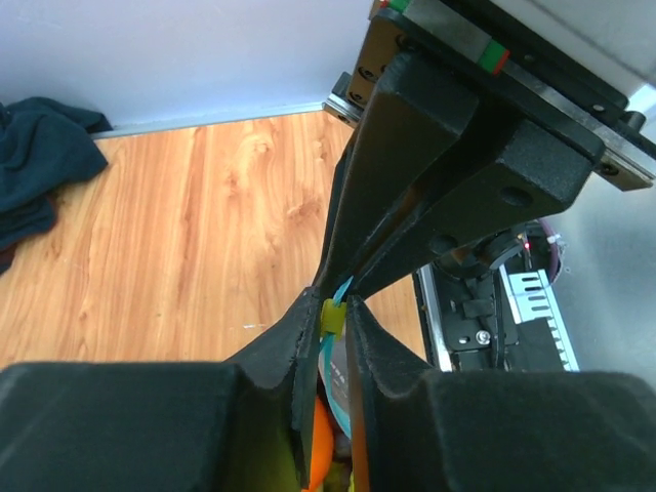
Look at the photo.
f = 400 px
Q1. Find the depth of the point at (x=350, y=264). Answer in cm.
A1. 14.1 centimetres

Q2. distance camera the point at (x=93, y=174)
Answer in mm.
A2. 524 millimetres

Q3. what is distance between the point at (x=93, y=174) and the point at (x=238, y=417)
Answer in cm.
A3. 58.3 centimetres

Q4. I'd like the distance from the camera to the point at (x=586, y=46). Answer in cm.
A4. 8.3 centimetres

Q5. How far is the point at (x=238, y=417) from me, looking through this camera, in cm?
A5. 4.3 centimetres

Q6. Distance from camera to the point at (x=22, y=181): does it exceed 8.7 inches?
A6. Yep

